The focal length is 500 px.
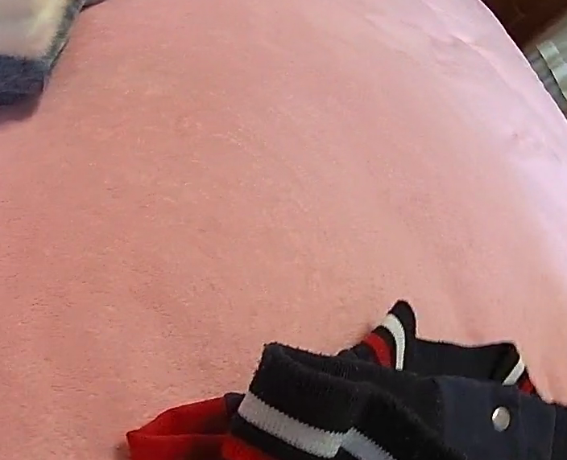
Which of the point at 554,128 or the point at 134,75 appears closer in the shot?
the point at 134,75

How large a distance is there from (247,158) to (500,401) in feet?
0.600

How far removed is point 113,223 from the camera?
201mm

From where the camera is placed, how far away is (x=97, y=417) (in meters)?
0.146

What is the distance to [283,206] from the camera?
0.862ft

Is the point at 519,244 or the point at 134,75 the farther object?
the point at 519,244

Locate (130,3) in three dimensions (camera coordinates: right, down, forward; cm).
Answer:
(-11.0, -16.5, 31.5)

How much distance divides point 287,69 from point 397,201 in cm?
12.9

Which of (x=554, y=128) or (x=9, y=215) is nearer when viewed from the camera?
(x=9, y=215)

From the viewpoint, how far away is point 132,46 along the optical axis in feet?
0.938

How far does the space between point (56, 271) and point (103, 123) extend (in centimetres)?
9.1

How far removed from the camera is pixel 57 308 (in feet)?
0.538

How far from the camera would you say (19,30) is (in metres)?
0.172

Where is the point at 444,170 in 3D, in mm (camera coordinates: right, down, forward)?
(131, -54, 398)

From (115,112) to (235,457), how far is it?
0.605 ft

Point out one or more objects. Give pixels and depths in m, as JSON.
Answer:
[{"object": "striped hem", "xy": [283, 441], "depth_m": 0.129}, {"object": "pink bed", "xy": [25, 289], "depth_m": 0.162}]

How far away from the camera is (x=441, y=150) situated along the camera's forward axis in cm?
42.1

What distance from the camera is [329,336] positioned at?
0.221 meters
